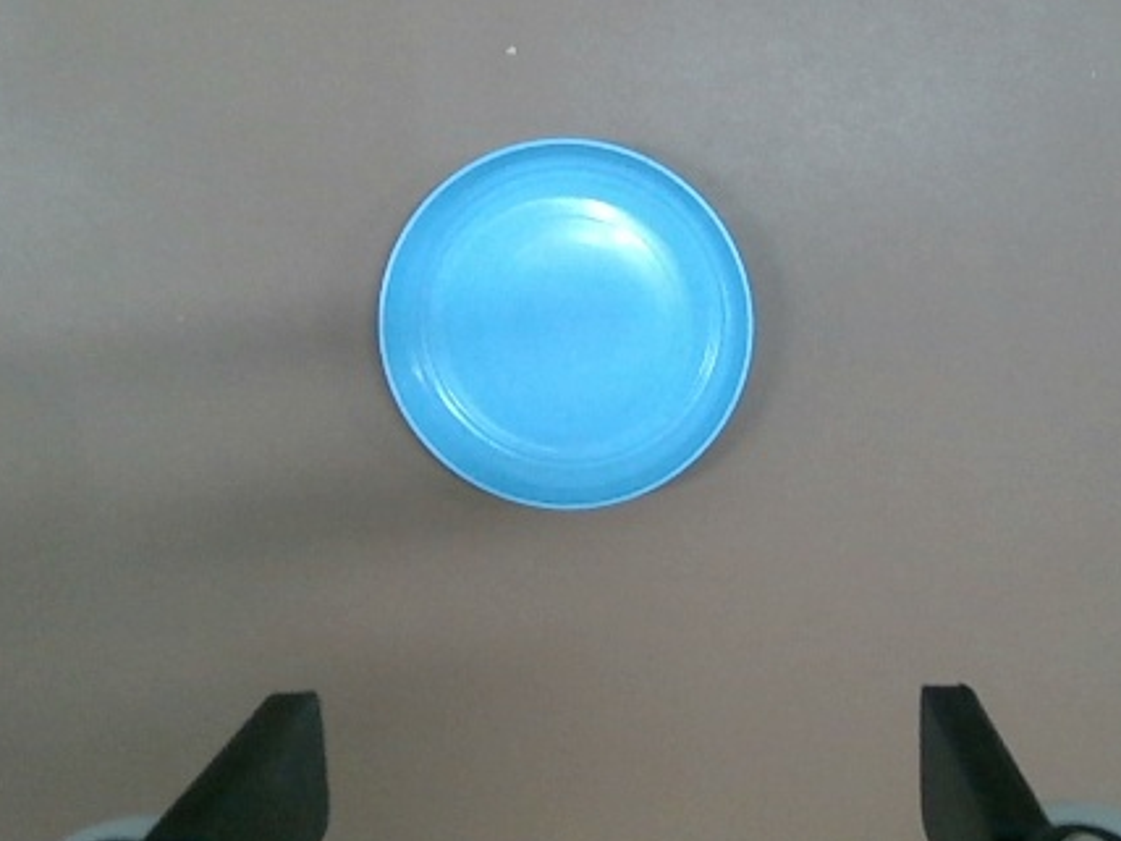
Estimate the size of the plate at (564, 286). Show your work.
True size ~ 19.7 cm
Opposite edges: (381, 323), (753, 323)
Apparent size = 753 - 381 = 372 px
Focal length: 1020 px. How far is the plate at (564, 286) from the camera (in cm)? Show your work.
Distance = focal length * true size / apparent size = 1020 * 19.7 / 372 = 54.0 cm
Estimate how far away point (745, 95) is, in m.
0.543
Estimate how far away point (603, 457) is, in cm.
55.7
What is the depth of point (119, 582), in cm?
57.0
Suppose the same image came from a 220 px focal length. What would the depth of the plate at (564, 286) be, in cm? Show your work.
Distance = focal length * true size / apparent size = 220 * 19.7 / 372 = 11.7 cm
